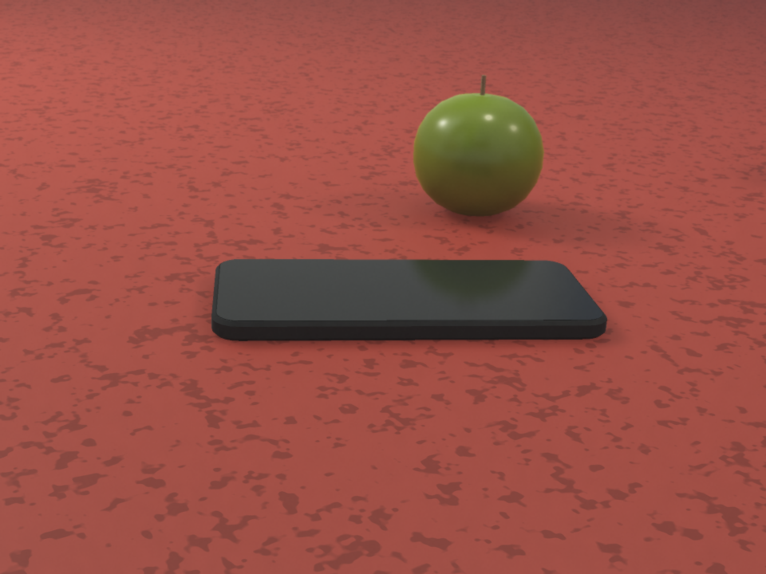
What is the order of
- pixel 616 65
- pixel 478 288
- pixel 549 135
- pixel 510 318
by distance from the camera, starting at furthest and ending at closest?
1. pixel 616 65
2. pixel 549 135
3. pixel 478 288
4. pixel 510 318

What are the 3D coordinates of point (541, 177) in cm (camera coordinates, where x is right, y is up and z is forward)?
(9.8, 6.8, 67.5)

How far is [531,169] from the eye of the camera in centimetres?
56.4

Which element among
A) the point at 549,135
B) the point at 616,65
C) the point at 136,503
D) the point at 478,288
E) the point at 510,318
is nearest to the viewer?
the point at 136,503

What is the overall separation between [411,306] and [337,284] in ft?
0.123

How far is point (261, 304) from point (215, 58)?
2.215 ft

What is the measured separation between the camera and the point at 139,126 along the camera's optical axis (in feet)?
2.497

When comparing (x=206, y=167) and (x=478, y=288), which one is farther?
(x=206, y=167)

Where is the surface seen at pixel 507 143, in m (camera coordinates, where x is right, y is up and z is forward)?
(0.063, 0.072, 0.553)

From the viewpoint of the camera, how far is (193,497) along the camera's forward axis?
1.021ft

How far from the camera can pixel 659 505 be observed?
1.043 feet

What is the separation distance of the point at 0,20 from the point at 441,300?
3.206 feet

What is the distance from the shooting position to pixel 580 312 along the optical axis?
438 mm

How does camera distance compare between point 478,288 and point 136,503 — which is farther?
point 478,288

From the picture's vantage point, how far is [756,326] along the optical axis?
1.493 ft

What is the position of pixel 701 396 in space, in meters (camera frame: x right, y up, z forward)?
(0.113, -0.039, 0.389)

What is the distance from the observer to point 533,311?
1.435 ft

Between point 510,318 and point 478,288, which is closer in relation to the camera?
point 510,318

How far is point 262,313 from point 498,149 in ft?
0.605

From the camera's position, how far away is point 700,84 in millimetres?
1034

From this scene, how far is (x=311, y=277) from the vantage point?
1.519 ft

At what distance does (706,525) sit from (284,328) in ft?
0.575

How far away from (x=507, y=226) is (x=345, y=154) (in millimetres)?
171
